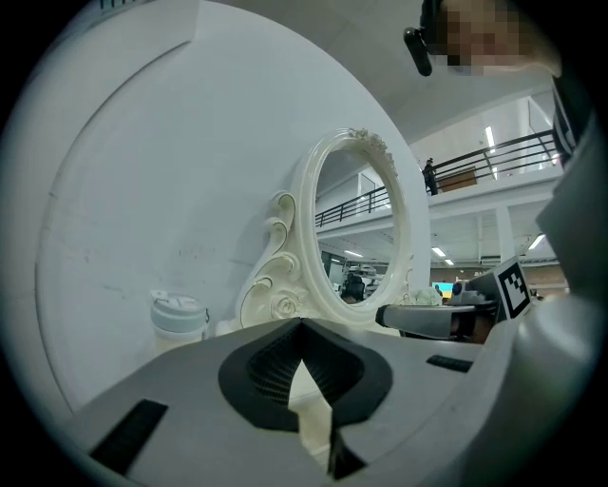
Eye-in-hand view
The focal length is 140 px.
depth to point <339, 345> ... 0.06 m
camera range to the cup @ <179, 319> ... 0.14 m
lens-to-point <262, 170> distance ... 0.34 m
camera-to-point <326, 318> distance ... 0.33 m
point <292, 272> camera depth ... 0.29 m
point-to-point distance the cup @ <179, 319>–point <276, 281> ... 0.18 m
